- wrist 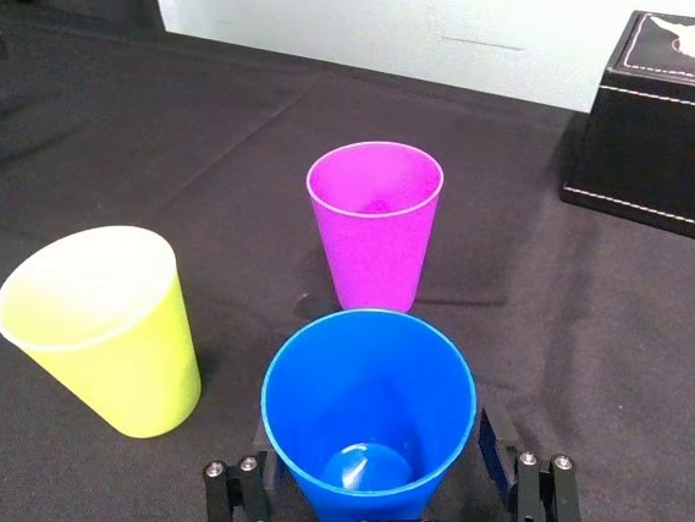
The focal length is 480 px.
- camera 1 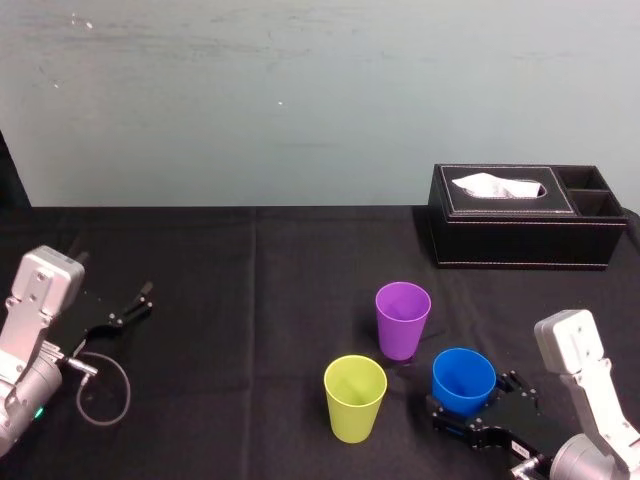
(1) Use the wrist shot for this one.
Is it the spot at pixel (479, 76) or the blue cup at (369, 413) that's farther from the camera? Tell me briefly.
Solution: The spot at pixel (479, 76) is further.
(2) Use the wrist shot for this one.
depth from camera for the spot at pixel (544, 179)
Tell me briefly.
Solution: I'd say 36.5 cm.
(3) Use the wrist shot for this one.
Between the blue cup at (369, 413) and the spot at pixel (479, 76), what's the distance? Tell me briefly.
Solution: Around 66.7 cm, point to point.
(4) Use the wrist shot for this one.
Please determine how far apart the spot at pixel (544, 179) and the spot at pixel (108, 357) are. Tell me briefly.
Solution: They're about 32.1 cm apart.
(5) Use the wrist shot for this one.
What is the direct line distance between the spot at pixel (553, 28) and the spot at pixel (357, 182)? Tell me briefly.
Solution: About 54.4 cm.
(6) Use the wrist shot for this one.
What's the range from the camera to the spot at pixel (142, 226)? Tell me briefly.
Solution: Somewhere near 33.6 cm.
